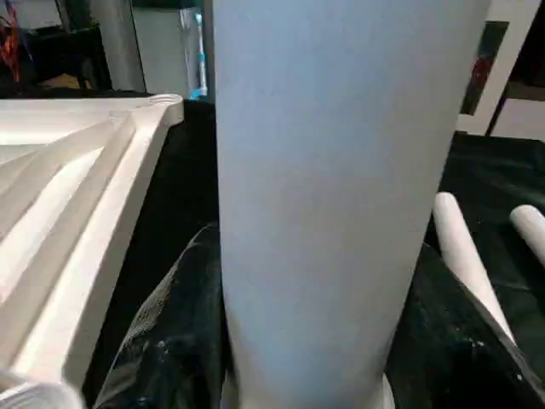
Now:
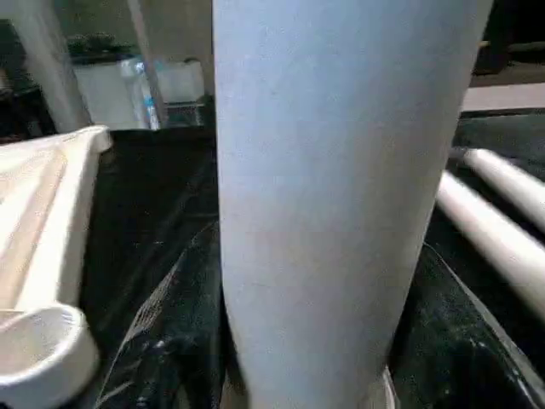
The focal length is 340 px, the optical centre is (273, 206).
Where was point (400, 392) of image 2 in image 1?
on the gripper
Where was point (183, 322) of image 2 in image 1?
on the gripper
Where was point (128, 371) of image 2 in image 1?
on the gripper
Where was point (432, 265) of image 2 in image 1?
on the gripper
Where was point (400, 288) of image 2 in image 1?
on the gripper
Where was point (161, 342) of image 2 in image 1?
on the gripper
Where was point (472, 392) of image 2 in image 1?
on the gripper
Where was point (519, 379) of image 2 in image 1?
on the gripper
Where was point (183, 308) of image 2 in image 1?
on the gripper
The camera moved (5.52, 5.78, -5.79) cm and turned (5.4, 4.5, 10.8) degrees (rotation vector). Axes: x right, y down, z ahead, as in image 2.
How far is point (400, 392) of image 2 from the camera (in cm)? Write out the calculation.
Match in image 1: it moves with the camera, so can't triangulate
Depth ≈ 7.5 cm
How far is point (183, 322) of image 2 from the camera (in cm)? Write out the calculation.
Match in image 1: it moves with the camera, so can't triangulate
Depth ≈ 6.0 cm
